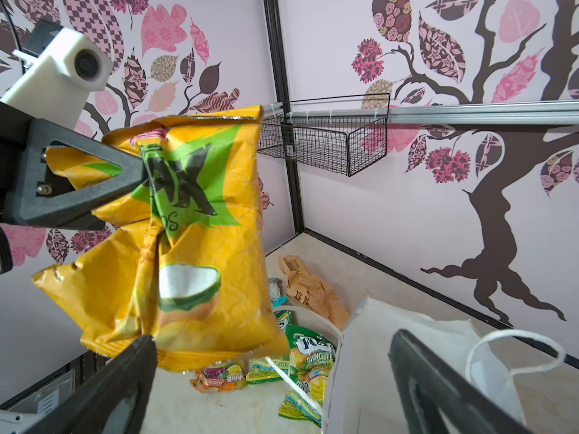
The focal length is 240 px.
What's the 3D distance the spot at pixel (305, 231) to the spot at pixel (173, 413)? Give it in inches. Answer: 26.2 inches
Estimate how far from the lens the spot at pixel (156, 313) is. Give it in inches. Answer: 4.7 inches
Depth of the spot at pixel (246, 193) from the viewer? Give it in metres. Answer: 0.139 metres
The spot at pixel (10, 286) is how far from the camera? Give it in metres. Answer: 0.494 metres
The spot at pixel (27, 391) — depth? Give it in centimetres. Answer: 54.7 centimetres
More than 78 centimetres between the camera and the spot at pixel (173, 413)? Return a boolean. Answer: false
